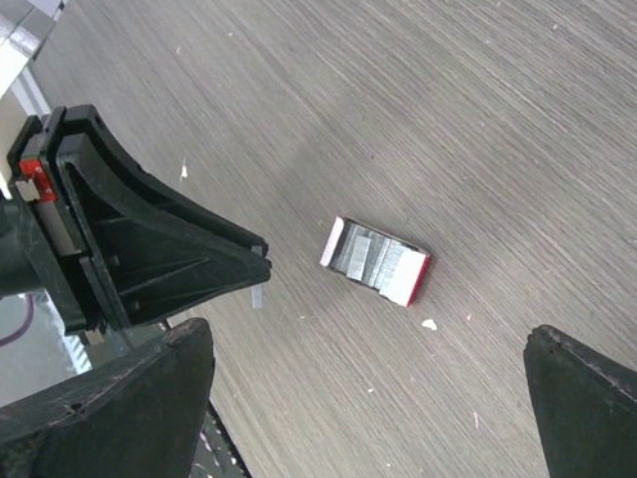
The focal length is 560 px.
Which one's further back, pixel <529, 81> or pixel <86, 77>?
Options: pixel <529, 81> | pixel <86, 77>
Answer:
pixel <86, 77>
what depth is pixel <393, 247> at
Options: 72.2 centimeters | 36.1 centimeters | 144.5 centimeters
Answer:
36.1 centimeters
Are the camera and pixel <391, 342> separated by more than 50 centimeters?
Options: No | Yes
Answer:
No
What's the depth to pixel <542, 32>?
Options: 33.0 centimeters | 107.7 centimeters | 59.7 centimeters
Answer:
33.0 centimeters
